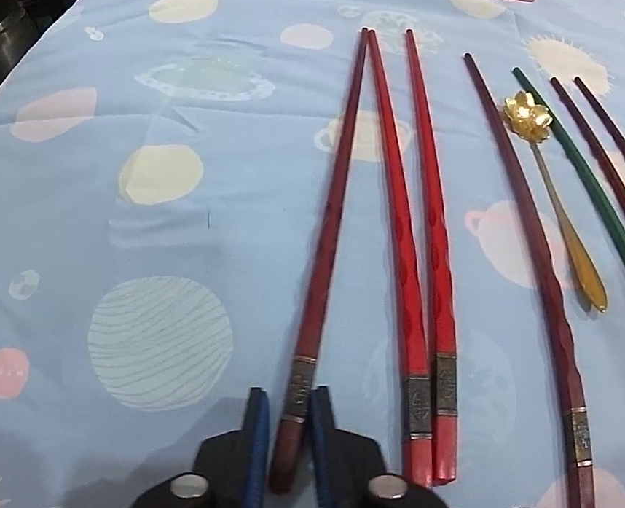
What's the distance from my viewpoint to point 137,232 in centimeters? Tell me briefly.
About 15.6 centimetres.
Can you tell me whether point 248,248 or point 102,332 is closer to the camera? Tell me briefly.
I'd say point 102,332.
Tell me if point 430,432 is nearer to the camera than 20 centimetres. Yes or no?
yes
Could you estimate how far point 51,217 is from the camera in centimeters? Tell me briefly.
That's 15.8 centimetres.
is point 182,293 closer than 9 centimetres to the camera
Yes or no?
no
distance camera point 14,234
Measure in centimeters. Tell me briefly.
Roughly 15.3 centimetres from the viewpoint.
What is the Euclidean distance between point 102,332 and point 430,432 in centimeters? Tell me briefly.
approx 10.8 centimetres
